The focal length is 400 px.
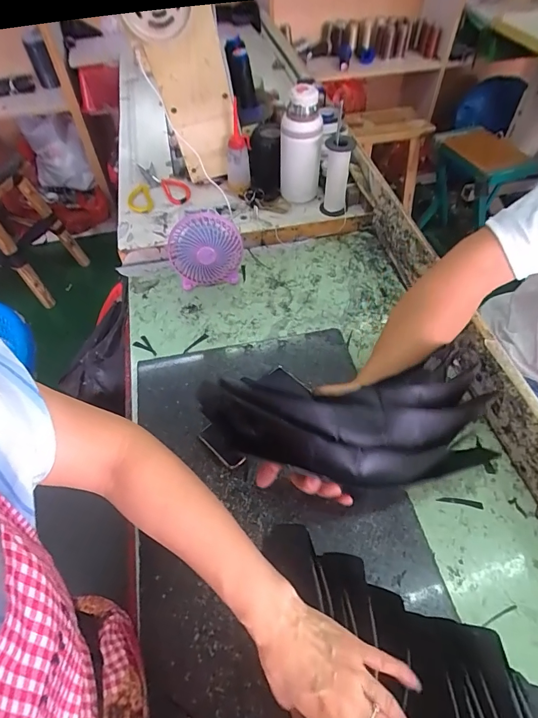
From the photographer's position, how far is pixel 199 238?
0.70m

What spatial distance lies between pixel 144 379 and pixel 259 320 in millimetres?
228

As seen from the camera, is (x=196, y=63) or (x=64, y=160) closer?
(x=196, y=63)

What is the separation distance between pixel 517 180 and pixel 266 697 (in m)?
1.82

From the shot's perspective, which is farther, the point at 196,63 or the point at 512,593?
the point at 196,63

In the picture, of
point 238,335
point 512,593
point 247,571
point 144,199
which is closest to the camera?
point 247,571

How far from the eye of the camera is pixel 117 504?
1.196 feet

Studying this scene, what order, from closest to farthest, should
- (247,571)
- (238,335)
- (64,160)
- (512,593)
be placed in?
(247,571) → (512,593) → (238,335) → (64,160)

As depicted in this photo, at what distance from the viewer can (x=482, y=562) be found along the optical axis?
48.7cm

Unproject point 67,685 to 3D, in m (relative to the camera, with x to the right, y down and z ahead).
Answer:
(-0.125, 0.203, 0.250)

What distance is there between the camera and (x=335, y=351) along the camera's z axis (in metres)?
0.65

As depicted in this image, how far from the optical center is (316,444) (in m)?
0.38

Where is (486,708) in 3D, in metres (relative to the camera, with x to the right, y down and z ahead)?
(0.177, 0.284, 0.327)

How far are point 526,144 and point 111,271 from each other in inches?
89.89

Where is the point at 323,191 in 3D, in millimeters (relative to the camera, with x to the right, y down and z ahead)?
(124, -379, 912)

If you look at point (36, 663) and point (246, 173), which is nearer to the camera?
point (36, 663)

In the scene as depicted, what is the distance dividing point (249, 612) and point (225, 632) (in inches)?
4.86

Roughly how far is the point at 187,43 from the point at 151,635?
0.90 metres

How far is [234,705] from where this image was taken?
393 millimetres

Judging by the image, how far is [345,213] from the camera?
0.87 m

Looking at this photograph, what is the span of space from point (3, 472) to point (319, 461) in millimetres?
259

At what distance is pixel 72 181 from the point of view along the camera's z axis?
5.907ft

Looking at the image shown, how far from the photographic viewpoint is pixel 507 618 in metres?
0.46
